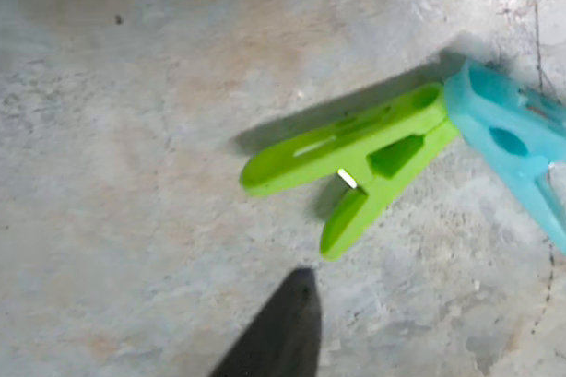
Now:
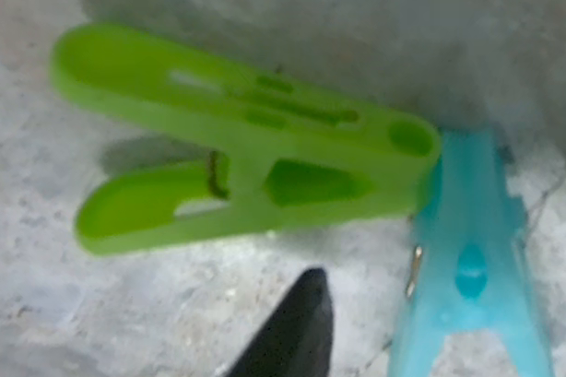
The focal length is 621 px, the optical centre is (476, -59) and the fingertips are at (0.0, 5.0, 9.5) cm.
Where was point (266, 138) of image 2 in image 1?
[356, 148]
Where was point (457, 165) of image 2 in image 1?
[453, 95]
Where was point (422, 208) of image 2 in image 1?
[457, 129]
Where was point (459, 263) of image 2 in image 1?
[498, 143]
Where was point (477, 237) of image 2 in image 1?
[493, 125]
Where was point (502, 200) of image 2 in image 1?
[491, 96]
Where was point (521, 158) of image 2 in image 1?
[503, 60]
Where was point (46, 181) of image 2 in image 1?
[305, 242]
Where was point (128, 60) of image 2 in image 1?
[274, 160]
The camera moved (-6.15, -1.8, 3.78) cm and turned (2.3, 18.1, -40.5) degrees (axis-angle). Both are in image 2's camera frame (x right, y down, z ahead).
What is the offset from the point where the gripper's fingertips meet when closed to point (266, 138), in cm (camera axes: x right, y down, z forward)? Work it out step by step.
In image 1: (356, 148)
Lens distortion: small
Corrected for the turn = (356, 148) rotated by (-2.3, -18.1, 40.5) degrees = (4, -16)
Shift in x = 4 − 266 = -262 px
Pixels from centre = 4 − 476 = -472 px
Depth = (focal length × move right − pixels from centre × move ahead) ÷ shift = (621 × (-6.15) − (-472) × 3.78) ÷ (-262) = (-3819.15 − (-1784.16)) ÷ (-262) = -2034.99 ÷ (-262) = 7.8 cm
Right of the camera ≈ -2.6 cm
Down from the camera ≈ 2.3 cm
Offset = (right, down, depth) − fingertips = (-2.6, 2.3, 7.8) − (0.0, 5.0, 9.5) = (-2.6, -2.7, -1.7) cm
If I closed now, would that point be between the fingertips? no
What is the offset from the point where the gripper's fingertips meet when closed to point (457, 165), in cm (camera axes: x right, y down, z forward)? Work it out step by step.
In image 1: (453, 95)
Lens distortion: small
Corrected for the turn = (453, 95) rotated by (-2.3, -18.1, 40.5) degrees = (146, 6)
Shift in x = 146 − 457 = -311 px
Pixels from centre = 146 − 476 = -330 px
Depth = (focal length × move right − pixels from centre × move ahead) ÷ shift = (621 × (-6.15) − (-330) × 3.78) ÷ (-311) = (-3819.15 − (-1247.4)) ÷ (-311) = -2571.75 ÷ (-311) = 8.3 cm
Right of the camera ≈ -0.3 cm
Down from the camera ≈ 2.8 cm
Offset = (right, down, depth) − fingertips = (-0.3, 2.8, 8.3) − (0.0, 5.0, 9.5) = (-0.3, -2.2, -1.2) cm
If I closed now, would that point be between the fingertips? no
